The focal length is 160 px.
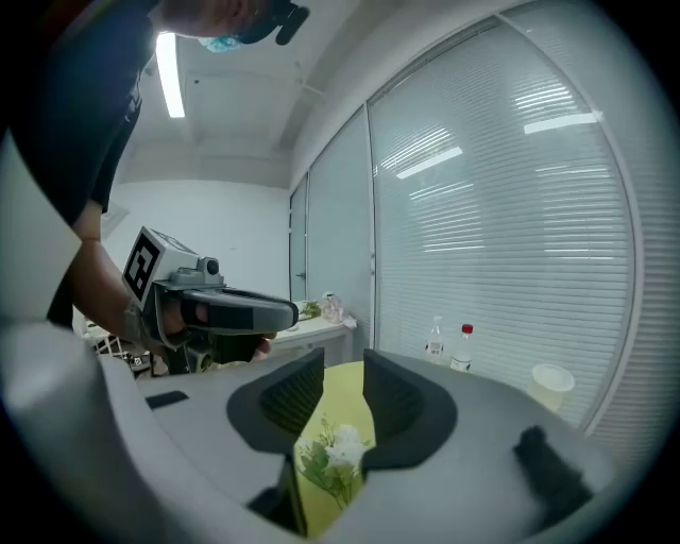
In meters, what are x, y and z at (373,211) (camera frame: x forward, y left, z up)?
(0.921, -0.187, 0.351)

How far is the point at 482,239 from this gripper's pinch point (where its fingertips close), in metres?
0.648

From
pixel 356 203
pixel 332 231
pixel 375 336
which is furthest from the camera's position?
pixel 332 231

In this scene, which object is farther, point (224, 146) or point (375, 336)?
point (224, 146)

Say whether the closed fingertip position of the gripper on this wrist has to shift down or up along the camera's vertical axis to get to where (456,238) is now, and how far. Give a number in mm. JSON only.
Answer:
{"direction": "up", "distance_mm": 179}

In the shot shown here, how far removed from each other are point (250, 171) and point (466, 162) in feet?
10.113

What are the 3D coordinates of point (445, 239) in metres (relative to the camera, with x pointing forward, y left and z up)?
(0.589, -0.426, 0.127)

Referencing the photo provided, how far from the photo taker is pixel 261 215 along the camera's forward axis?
2.468 metres

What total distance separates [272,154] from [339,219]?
251.6 centimetres

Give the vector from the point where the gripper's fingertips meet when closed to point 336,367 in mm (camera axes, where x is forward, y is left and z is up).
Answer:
(495, 18, -347)

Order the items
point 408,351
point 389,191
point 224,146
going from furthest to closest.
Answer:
point 224,146, point 389,191, point 408,351

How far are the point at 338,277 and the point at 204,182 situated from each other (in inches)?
107.57

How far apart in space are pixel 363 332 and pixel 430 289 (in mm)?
540

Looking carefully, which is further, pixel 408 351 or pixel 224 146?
pixel 224 146

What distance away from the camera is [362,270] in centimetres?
101.7

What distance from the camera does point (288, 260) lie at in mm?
2734

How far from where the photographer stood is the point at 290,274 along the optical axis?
2613mm

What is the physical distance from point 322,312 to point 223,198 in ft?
8.264

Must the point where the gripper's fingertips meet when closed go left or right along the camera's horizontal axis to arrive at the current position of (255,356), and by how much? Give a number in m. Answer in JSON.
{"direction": "left", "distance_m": 0.099}

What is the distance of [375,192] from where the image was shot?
91.0 cm

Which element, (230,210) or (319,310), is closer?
(319,310)

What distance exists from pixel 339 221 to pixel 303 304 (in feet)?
2.322

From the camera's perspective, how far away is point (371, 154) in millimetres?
910

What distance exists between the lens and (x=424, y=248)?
675mm

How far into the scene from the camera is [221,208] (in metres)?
2.116

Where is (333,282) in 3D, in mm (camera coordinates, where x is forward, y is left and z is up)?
(1344, 78, -100)

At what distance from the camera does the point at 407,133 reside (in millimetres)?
679
